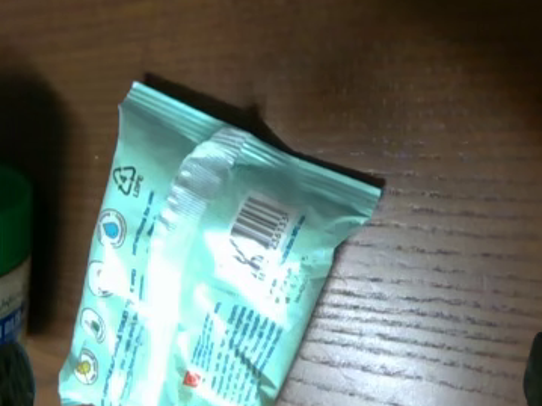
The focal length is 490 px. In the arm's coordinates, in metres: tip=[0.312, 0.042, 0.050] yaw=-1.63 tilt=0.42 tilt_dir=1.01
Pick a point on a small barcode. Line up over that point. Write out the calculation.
Small barcode: pixel (263, 218)
Where the gripper would land: (345, 274)
Offset right in the image: about -0.020 m
Offset up in the image: about 0.020 m
Image right, in the arm's axes = (cos(yaw), sin(yaw)) = (cos(-1.63), sin(-1.63)) = (-0.059, -0.998)
Image up, in the arm's axes = (-sin(yaw), cos(yaw)) = (0.998, -0.059)
Move = offset right * image right + offset up * image up = -0.020 * (-0.059, -0.998) + 0.020 * (0.998, -0.059) = (0.021, 0.019) m
New position = tip + move = (0.312, 0.042) + (0.021, 0.019) = (0.333, 0.061) m
Length of the move = sqrt(0.021^2 + 0.019^2) = 0.028 m
Already lined up (within 0.02 m)? 0.028 >= 0.02, so no
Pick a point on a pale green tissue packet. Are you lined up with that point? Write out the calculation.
Pale green tissue packet: pixel (225, 221)
Where the gripper would land: (345, 274)
Offset right in the image: about -0.030 m
Offset up in the image: about 0.019 m
Image right, in the arm's axes = (cos(yaw), sin(yaw)) = (cos(-1.63), sin(-1.63)) = (-0.059, -0.998)
Image up, in the arm's axes = (-sin(yaw), cos(yaw)) = (0.998, -0.059)
Move = offset right * image right + offset up * image up = -0.030 * (-0.059, -0.998) + 0.019 * (0.998, -0.059) = (0.021, 0.029) m
New position = tip + move = (0.312, 0.042) + (0.021, 0.029) = (0.333, 0.071) m
Length of the move = sqrt(0.021^2 + 0.029^2) = 0.036 m
Lined up (within 0.02 m)? 0.036 >= 0.02, so no
